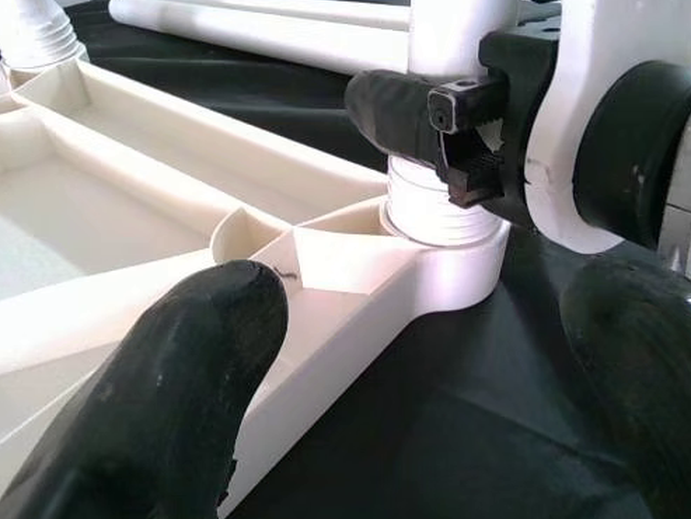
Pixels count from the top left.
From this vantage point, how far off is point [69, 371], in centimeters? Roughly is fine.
22 centimeters

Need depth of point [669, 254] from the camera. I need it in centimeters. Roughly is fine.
13 centimeters

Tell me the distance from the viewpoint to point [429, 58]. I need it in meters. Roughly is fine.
0.19 meters

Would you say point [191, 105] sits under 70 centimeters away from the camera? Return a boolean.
true

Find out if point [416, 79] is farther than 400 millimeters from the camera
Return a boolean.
false

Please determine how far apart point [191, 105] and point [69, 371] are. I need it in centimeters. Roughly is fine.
17 centimeters

